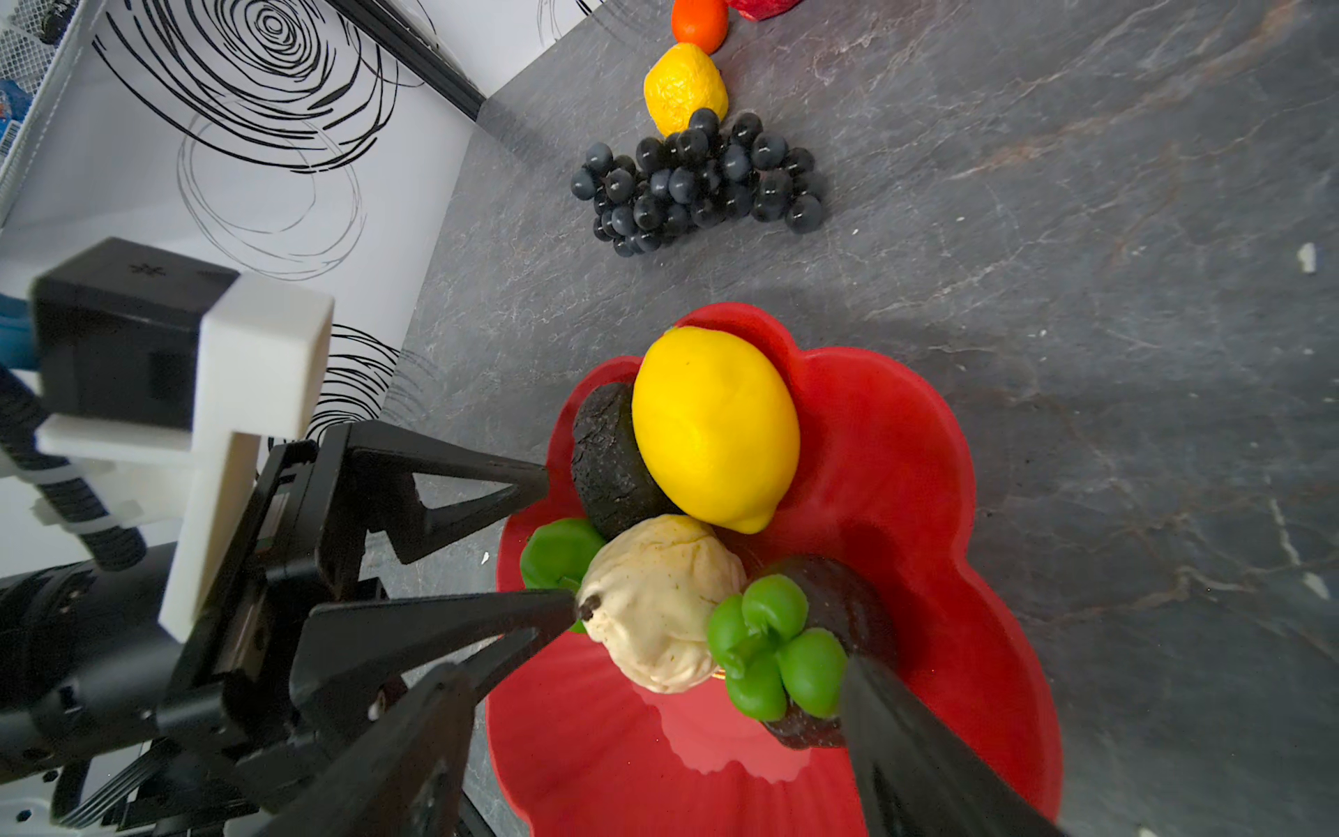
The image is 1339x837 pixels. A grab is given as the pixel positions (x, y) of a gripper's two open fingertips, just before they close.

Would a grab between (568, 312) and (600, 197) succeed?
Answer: No

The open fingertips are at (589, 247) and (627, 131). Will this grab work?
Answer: No

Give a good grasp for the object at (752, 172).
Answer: [[683, 243], [732, 100]]

